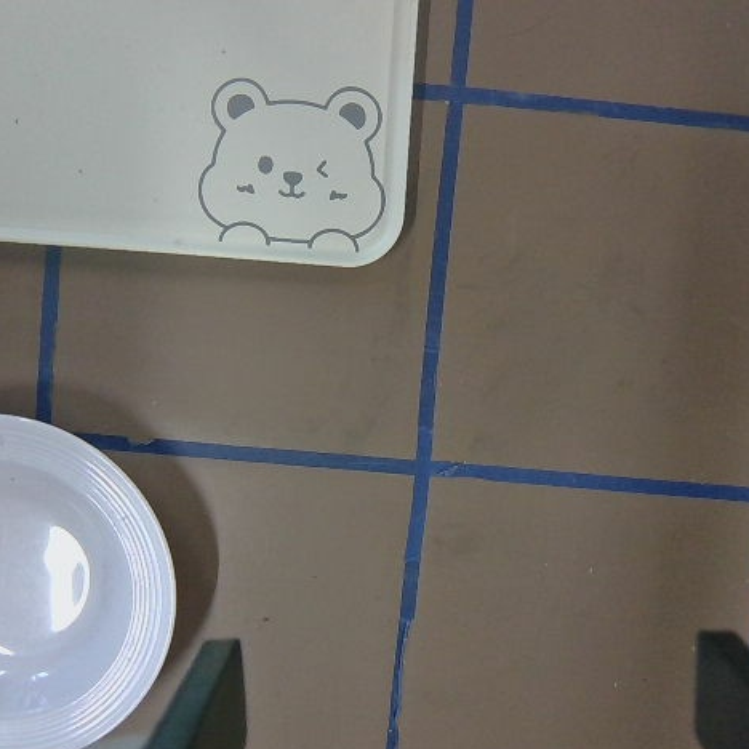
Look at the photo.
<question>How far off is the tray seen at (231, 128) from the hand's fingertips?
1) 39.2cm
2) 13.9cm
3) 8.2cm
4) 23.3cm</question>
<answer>1)</answer>
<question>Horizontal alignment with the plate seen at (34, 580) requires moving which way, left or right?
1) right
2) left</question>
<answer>2)</answer>
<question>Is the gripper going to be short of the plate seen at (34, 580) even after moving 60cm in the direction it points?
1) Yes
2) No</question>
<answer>2)</answer>
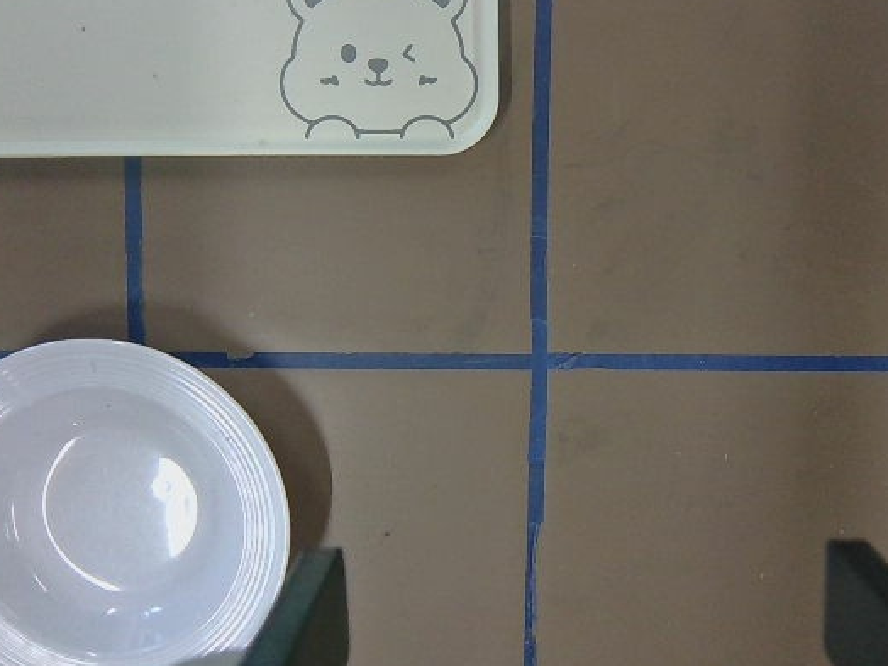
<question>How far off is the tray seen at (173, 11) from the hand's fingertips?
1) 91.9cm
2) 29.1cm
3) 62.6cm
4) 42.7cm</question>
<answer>4)</answer>
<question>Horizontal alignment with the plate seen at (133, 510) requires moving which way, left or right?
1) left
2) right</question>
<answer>1)</answer>
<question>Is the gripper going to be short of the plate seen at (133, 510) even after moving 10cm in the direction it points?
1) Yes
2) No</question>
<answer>1)</answer>
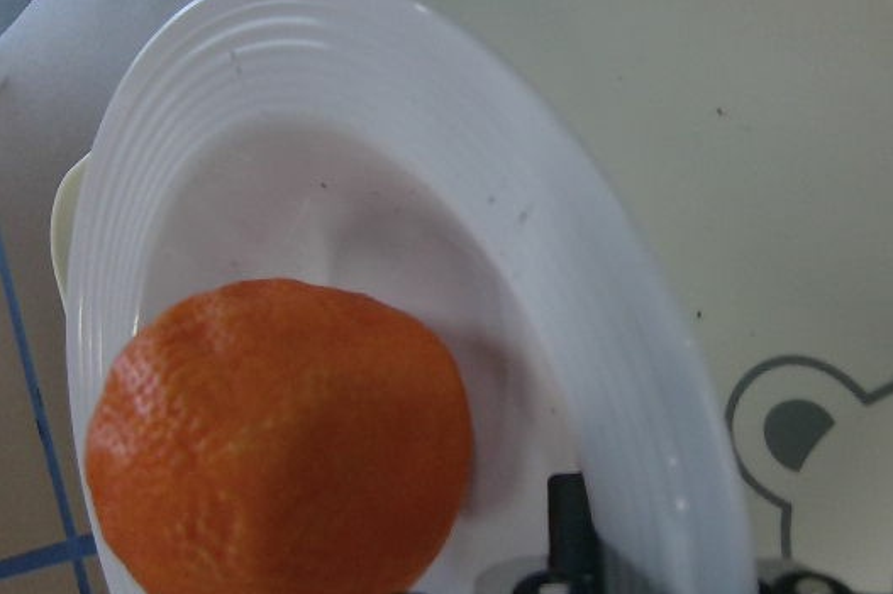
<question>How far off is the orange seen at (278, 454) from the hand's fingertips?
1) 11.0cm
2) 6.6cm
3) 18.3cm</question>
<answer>2)</answer>
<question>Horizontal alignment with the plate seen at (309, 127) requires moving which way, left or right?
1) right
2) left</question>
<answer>2)</answer>
